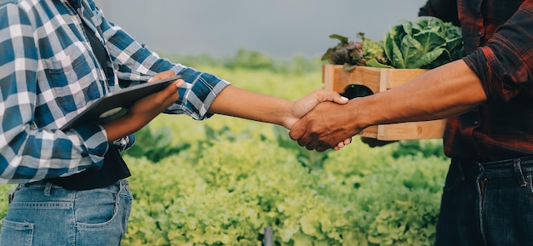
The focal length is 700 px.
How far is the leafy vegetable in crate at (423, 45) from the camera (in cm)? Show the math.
Opposite edges: (383, 42), (463, 42)
True size ≈ 35.8 cm
Size in the image = 463 − 383 = 80 px
Distance = focal length × true size ÷ size in the image = 700 × 35.8 ÷ 80 = 313.2 cm
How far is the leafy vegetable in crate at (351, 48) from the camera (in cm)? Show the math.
Opposite edges: (321, 57), (389, 61)
True size ≈ 32.1 cm
Size in the image = √((389 − 321)² + (61 − 57)²) = 68 px
Distance = focal length × true size ÷ size in the image = 700 × 32.1 ÷ 68 = 330.4 cm
